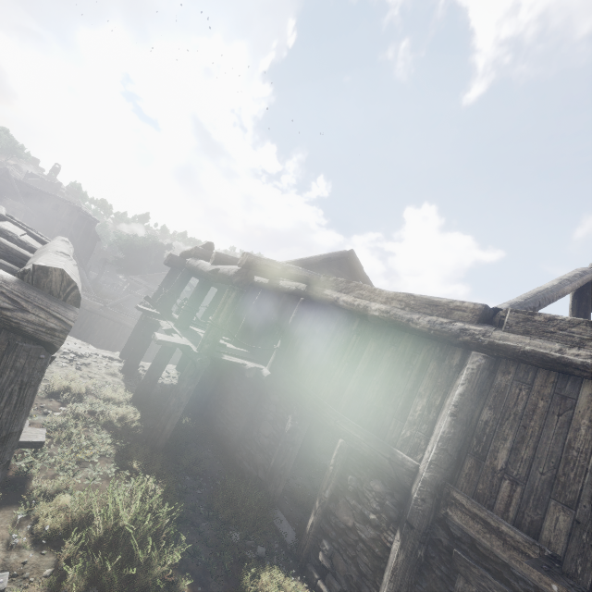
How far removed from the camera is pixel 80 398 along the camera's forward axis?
7.71 meters

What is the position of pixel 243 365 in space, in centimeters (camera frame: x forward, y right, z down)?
(781, -138, 184)

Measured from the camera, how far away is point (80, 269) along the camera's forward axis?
3150 centimetres

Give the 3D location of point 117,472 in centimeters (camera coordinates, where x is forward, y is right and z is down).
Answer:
(571, -345, 340)

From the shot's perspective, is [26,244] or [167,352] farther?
[167,352]

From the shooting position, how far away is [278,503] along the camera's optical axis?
6930 mm

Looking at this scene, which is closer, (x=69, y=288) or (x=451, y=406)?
(x=69, y=288)

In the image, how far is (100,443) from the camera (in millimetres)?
6230

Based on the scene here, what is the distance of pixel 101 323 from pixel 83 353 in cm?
1663

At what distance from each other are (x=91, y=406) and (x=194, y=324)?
14.0 feet

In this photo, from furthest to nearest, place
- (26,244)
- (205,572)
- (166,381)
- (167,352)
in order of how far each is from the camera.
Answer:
(166,381) > (167,352) > (26,244) > (205,572)

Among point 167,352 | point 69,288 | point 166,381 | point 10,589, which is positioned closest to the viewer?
point 69,288

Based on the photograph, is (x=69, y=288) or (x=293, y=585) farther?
(x=293, y=585)

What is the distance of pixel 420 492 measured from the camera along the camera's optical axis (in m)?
4.45

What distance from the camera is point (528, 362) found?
4.32 meters

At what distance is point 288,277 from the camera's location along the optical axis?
26.5 ft

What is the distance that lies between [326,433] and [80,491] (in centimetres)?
1073

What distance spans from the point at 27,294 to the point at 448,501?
5600 mm

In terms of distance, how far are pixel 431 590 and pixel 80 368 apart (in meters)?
10.4

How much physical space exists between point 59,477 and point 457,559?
6.17 m

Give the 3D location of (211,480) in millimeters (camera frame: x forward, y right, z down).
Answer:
(6605, -1889, 4118)

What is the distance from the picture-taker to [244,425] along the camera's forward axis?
8070 millimetres

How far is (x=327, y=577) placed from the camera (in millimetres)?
4934
